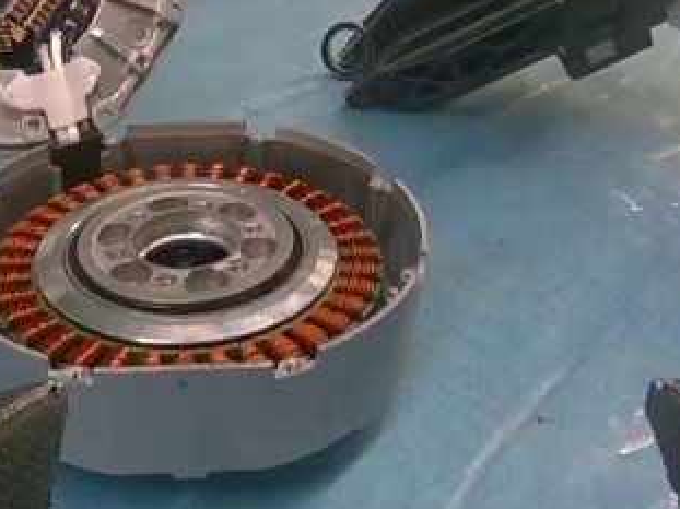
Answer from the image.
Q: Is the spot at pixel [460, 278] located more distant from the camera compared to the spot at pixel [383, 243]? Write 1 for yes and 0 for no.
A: 1
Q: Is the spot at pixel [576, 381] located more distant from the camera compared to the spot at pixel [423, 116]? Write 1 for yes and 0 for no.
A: 0
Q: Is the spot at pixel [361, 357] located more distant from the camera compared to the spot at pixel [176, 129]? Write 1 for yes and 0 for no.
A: 0
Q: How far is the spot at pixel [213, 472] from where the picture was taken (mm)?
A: 157 millimeters
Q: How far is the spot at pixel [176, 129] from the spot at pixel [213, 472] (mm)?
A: 83 millimeters
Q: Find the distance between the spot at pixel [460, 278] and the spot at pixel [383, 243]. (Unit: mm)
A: 46 millimeters
